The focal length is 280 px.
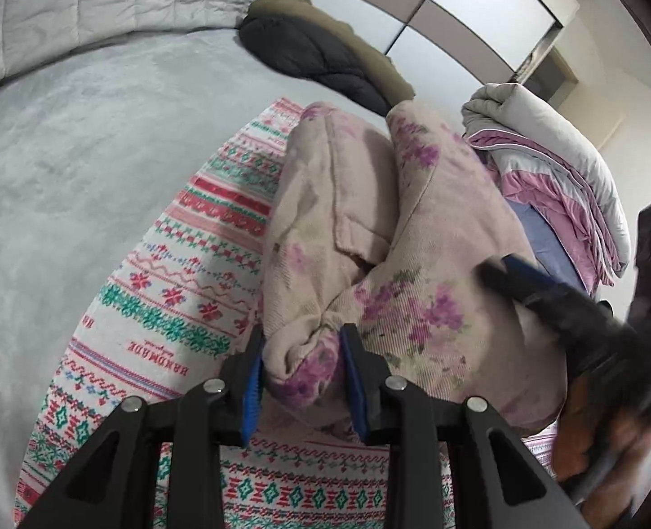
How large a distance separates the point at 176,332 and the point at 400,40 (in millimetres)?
2242

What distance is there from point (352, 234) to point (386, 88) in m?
0.741

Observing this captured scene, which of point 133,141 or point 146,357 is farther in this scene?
point 133,141

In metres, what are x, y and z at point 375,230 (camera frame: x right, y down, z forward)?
(0.029, -0.020, 0.159)

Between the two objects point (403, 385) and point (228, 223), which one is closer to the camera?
point (403, 385)

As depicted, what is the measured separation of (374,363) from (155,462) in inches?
2.96

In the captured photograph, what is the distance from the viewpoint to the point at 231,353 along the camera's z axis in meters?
0.166

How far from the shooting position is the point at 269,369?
9.2cm

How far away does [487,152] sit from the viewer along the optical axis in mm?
703

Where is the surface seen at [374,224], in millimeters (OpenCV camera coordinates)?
(29, -23, 161)

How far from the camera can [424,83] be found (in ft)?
5.538

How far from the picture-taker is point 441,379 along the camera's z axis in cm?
11.0

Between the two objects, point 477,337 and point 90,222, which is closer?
point 477,337

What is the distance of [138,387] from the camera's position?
0.121m

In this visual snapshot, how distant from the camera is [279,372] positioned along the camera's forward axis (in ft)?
0.302

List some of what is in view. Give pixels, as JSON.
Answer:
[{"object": "grey bed", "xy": [66, 184]}]

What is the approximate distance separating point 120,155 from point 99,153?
0.076 ft

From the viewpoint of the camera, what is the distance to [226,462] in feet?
0.412
